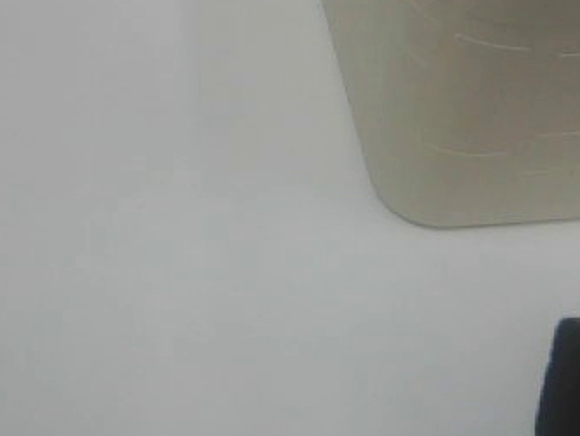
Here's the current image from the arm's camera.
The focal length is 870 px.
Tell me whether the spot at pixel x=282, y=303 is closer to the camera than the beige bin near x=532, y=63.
nope
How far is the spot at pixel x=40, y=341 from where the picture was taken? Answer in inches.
15.0 in
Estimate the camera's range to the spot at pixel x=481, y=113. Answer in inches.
13.9 in
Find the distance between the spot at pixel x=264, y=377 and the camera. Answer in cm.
38.2 cm
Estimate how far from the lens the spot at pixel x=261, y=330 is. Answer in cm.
39.5 cm
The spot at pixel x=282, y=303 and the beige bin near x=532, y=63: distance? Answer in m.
0.153 m
